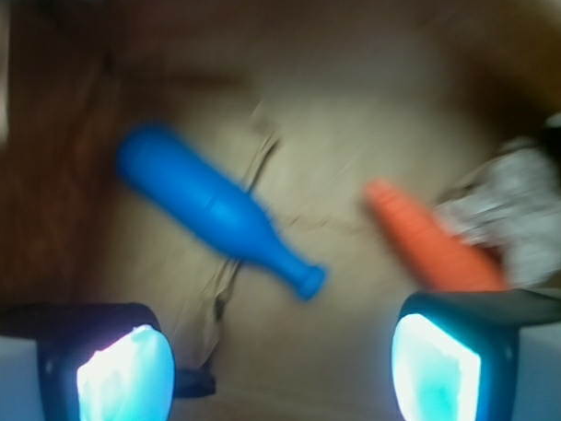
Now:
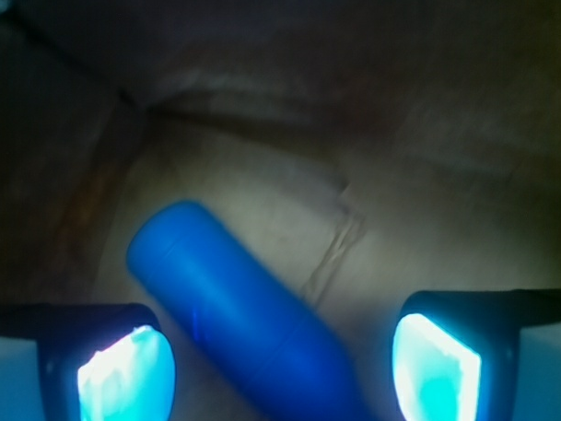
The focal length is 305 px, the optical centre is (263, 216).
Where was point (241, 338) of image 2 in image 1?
[192, 202]
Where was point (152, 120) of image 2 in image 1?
[125, 76]
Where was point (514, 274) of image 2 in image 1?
[387, 166]
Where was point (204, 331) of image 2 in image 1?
[167, 202]
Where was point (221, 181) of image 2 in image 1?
[177, 116]
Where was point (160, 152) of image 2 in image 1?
[132, 99]
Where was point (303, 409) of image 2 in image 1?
[234, 243]
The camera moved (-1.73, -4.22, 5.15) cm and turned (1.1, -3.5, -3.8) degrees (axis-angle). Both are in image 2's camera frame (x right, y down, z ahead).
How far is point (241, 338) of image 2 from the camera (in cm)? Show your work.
Same point in image 1: (192, 202)
Lens distortion: small
Corrected for the turn = (192, 202) rotated by (-1.1, 3.5, 3.8) degrees = (212, 204)
Disparity in y = 204 − 338 = -134 px
Pixels from centre = 204 − 216 = -12 px
Depth = (focal length × move down − pixels from centre × move ahead) / disparity = (305 × (-4.22) − (-12) × 5.15) / (-134) = (-1287.1 − (-61.8)) / (-134) = -1225.3 / (-134) = 9.1 cm
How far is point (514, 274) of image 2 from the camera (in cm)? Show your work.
Same point in image 1: (387, 166)
Lens distortion: too large to triangulate
Depth ≈ 11.1 cm
